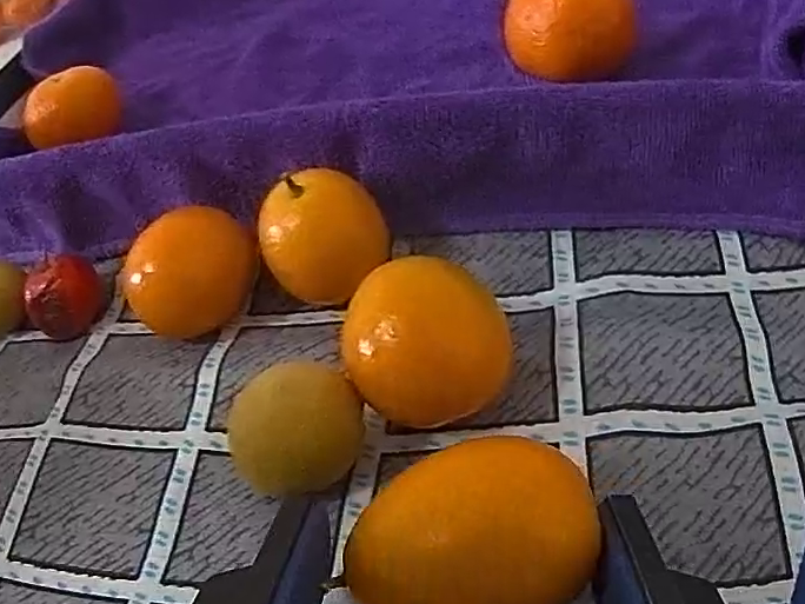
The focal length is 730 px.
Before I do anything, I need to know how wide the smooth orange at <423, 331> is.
3.1 cm

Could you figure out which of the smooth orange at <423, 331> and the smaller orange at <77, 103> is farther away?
the smaller orange

